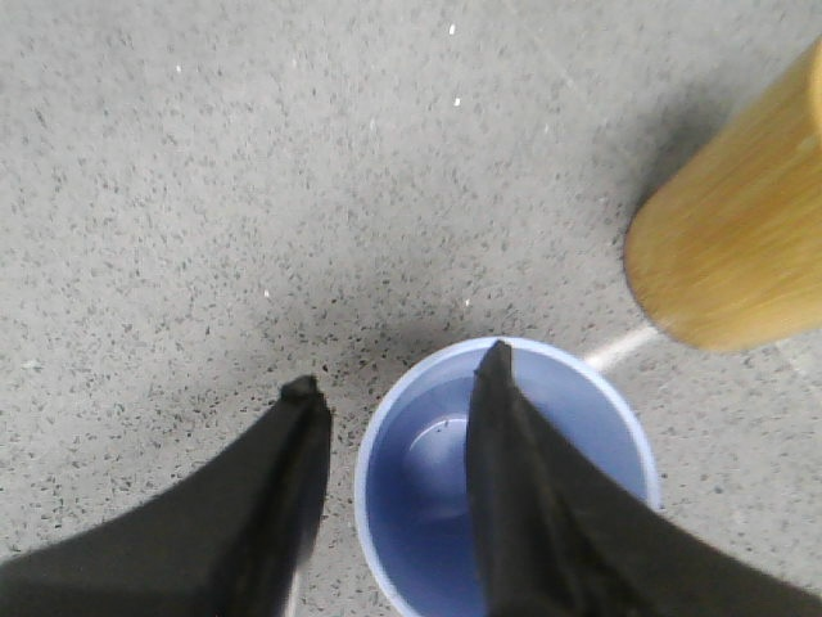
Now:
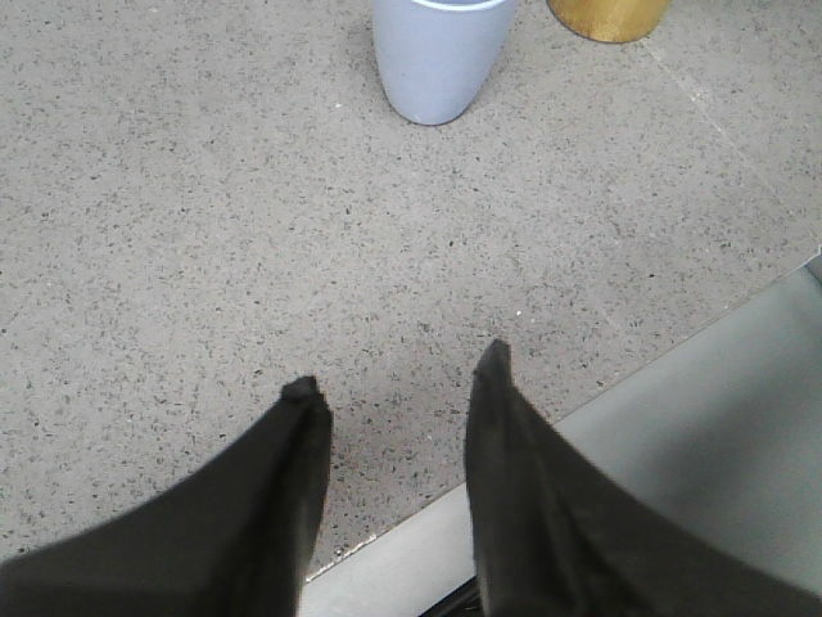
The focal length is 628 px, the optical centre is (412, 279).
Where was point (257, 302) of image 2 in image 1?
out of view
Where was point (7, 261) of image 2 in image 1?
out of view
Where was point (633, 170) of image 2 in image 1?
hidden
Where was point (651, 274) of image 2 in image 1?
out of view
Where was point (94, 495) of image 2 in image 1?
out of view
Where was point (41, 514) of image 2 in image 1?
out of view
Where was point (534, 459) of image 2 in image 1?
on the gripper
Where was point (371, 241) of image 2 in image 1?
out of view
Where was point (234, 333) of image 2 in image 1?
out of view
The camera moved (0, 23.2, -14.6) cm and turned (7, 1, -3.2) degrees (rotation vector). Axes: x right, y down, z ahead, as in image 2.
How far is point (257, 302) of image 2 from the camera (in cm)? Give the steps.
Same point in image 1: out of view, so can't triangulate
Depth ≈ 33.6 cm
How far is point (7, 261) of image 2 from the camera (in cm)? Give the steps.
Same point in image 1: out of view, so can't triangulate
Depth ≈ 33.5 cm
